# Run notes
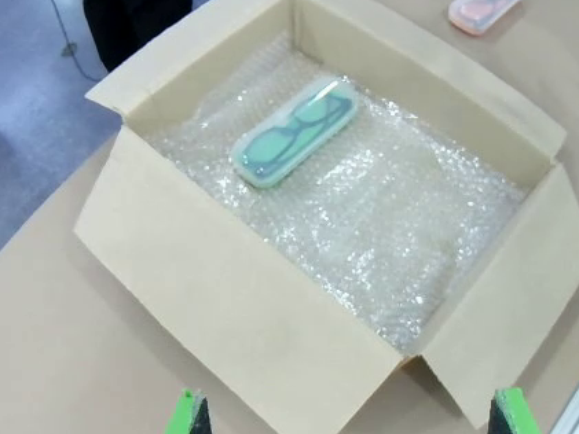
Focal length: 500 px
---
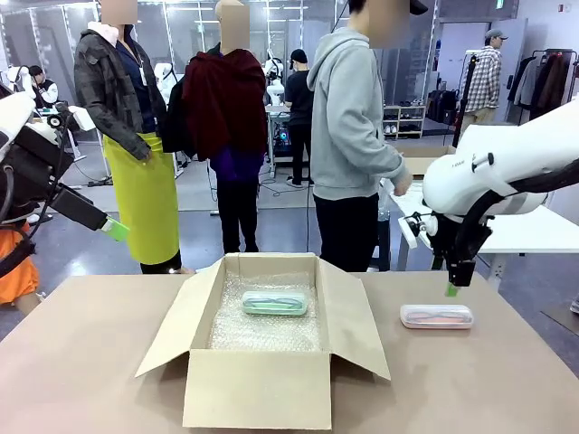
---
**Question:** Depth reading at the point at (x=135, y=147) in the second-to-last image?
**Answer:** Relative to the camera, the point at (x=135, y=147) in the second-to-last image sits at a depth of 18.3 inches.

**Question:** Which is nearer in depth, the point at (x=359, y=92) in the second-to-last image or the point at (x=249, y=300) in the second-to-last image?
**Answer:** Depth-wise, of the point at (x=359, y=92) in the second-to-last image and the point at (x=249, y=300) in the second-to-last image, the nearer is the point at (x=249, y=300) in the second-to-last image.

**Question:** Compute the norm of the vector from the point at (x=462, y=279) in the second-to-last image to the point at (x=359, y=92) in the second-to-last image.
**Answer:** The direct distance between the point at (x=462, y=279) in the second-to-last image and the point at (x=359, y=92) in the second-to-last image works out to 10.0 inches.

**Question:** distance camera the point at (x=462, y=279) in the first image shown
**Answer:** Along the camera's viewing axis, the point at (x=462, y=279) in the first image shown is 18.7 inches out.

